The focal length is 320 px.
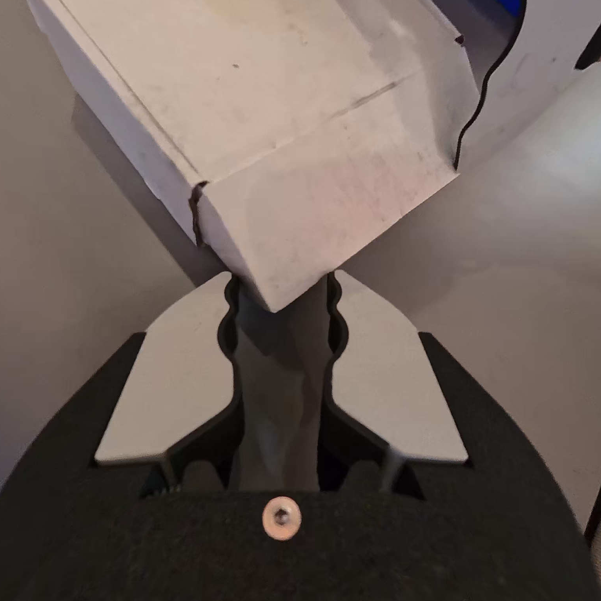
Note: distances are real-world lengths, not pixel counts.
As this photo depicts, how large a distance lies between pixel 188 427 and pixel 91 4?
0.486 feet

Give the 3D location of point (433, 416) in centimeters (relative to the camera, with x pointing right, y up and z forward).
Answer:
(2.9, -2.5, 7.0)

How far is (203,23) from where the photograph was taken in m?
0.119

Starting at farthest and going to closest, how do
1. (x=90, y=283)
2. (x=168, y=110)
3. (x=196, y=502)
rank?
(x=90, y=283) > (x=168, y=110) > (x=196, y=502)

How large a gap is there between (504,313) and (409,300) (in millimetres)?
62

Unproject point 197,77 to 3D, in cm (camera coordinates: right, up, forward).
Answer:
(-3.8, 8.2, 11.5)

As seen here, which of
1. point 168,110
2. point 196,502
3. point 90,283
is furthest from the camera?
point 90,283

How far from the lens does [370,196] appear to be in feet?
0.442

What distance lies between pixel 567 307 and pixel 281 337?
186mm

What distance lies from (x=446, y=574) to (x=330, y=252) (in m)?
0.101

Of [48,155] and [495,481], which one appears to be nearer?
[495,481]

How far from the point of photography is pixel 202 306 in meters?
0.102

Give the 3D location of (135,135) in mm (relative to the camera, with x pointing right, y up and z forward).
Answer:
(-63, 63, 117)

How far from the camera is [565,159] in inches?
9.49

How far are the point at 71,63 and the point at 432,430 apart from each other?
17.9 centimetres

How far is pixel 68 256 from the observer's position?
0.135 meters

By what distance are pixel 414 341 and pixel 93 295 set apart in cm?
13.1

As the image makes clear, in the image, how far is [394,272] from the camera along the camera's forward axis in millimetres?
179

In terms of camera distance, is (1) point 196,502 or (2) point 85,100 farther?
(2) point 85,100

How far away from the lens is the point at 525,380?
7.29 inches

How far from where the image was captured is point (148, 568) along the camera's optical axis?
0.043m

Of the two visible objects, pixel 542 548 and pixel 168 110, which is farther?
pixel 168 110

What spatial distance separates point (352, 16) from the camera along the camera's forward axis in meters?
0.140
